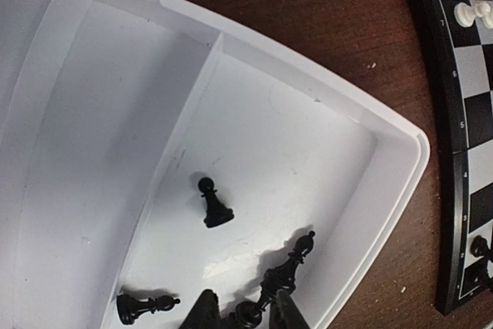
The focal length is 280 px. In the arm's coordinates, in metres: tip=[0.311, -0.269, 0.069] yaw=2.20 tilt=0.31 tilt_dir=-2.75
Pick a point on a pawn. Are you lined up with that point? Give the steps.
Pawn: pixel (218, 213)
Spot straight below the gripper: (236, 242)
Gap right in the image ≈ -0.009 m
Gap up in the image ≈ 0.020 m
Image right, in the arm's axes = (cos(yaw), sin(yaw)) = (cos(2.20), sin(2.20)) = (-0.589, 0.808)
Image up, in the arm's axes = (-sin(yaw), cos(yaw)) = (-0.808, -0.589)
Move = gap right × image right + gap up × image up = -0.009 × (-0.589, 0.808) + 0.020 × (-0.808, -0.589) = (-0.011, -0.019) m
Goal = tip + move = (0.311, -0.269) + (-0.011, -0.019) = (0.300, -0.288) m
Length of the move = √((-0.011)² + (-0.019)²) = 0.022 m
Lined up (within 0.02 m)? 0.022 ≥ 0.02, so no
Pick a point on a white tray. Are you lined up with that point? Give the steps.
White tray: pixel (114, 91)
Spot straight below the gripper: (236, 242)
Gap right in the image ≈ -0.062 m
Gap up in the image ≈ 0.081 m
Image right, in the arm's axes = (cos(yaw), sin(yaw)) = (cos(2.20), sin(2.20)) = (-0.589, 0.808)
Image up, in the arm's axes = (-sin(yaw), cos(yaw)) = (-0.808, -0.589)
Move = gap right × image right + gap up × image up = -0.062 × (-0.589, 0.808) + 0.081 × (-0.808, -0.589) = (-0.029, -0.098) m
Goal = tip + move = (0.311, -0.269) + (-0.029, -0.098) = (0.282, -0.367) m
Length of the move = √((-0.029)² + (-0.098)²) = 0.102 m
Lined up (within 0.02 m)? 0.102 ≥ 0.02, so no
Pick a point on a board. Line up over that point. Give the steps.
Board: pixel (461, 56)
Spot straight below the gripper: (236, 242)
Gap right in the image ≈ 0.139 m
Gap up in the image ≈ 0.110 m
Image right, in the arm's axes = (cos(yaw), sin(yaw)) = (cos(2.20), sin(2.20)) = (-0.589, 0.808)
Image up, in the arm's axes = (-sin(yaw), cos(yaw)) = (-0.808, -0.589)
Move = gap right × image right + gap up × image up = 0.139 × (-0.589, 0.808) + 0.110 × (-0.808, -0.589) = (-0.171, 0.048) m
Goal = tip + move = (0.311, -0.269) + (-0.171, 0.048) = (0.140, -0.221) m
Length of the move = √((-0.171)² + 0.048²) = 0.178 m
Lined up to begin with (within 0.02 m)? 0.178 ≥ 0.02, so no
